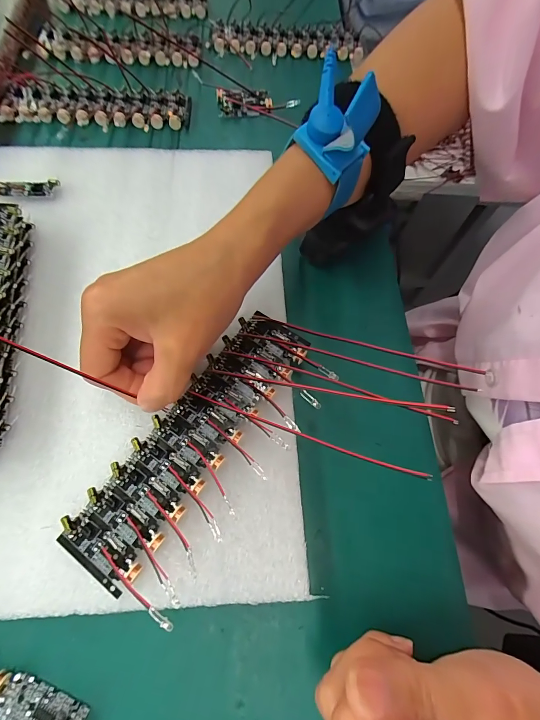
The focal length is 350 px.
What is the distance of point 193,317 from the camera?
15.3cm

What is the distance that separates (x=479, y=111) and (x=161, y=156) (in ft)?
0.731

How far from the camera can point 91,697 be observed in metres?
0.152

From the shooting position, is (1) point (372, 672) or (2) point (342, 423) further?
(2) point (342, 423)

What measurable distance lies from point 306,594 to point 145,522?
0.281 ft

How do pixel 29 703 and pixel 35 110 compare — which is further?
pixel 35 110

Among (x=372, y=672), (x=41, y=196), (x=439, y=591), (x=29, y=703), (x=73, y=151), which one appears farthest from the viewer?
(x=73, y=151)

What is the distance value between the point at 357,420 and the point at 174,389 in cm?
11.6

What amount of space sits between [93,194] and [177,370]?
0.621ft

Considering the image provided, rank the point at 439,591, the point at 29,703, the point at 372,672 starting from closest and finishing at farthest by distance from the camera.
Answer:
the point at 372,672 < the point at 29,703 < the point at 439,591

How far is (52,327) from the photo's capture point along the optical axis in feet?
0.706

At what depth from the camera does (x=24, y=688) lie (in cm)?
14.8

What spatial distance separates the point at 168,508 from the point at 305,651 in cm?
9.3

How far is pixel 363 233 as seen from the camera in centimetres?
23.2

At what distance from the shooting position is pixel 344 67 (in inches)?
14.79

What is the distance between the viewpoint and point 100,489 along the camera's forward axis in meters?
0.174

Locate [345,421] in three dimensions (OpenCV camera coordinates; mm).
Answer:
(46, 38, 217)

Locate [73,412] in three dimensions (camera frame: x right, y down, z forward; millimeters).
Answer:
(-111, 30, 193)

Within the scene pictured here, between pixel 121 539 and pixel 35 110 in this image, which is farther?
pixel 35 110

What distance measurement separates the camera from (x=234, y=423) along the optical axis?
193mm

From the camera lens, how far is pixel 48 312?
0.220m

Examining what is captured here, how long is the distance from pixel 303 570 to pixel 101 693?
107 mm

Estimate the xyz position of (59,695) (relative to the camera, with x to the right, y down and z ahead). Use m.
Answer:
(-0.094, 0.151, 0.149)
